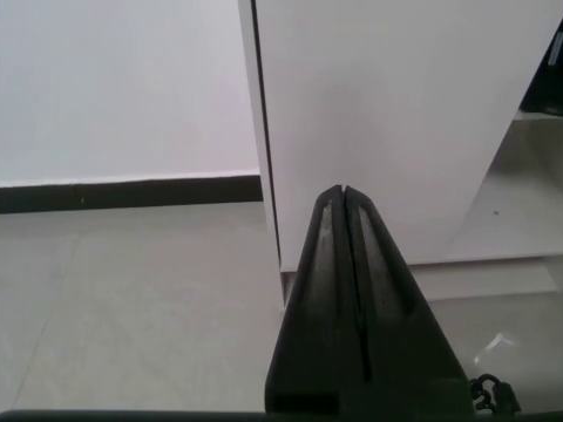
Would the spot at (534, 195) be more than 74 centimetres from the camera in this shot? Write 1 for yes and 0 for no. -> 0
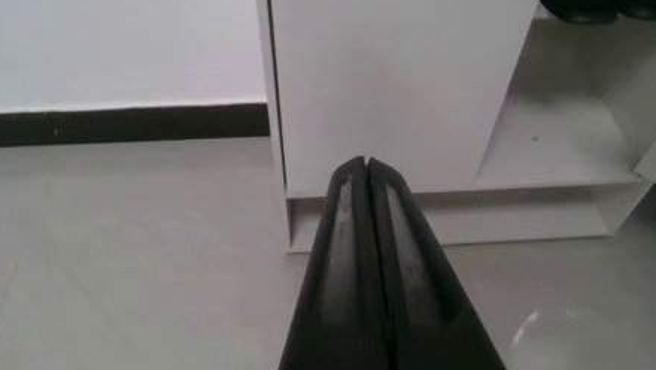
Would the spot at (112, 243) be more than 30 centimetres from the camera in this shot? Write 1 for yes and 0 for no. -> 1
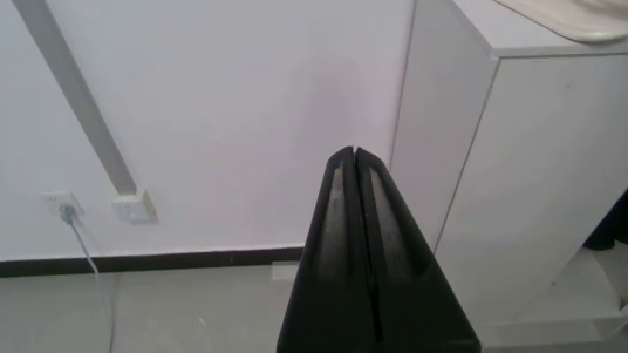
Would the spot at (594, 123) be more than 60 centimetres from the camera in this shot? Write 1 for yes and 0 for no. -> 0
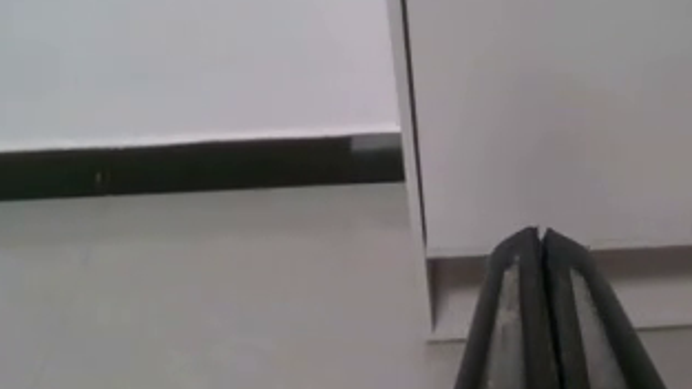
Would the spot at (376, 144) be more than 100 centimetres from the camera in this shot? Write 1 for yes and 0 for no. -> 0
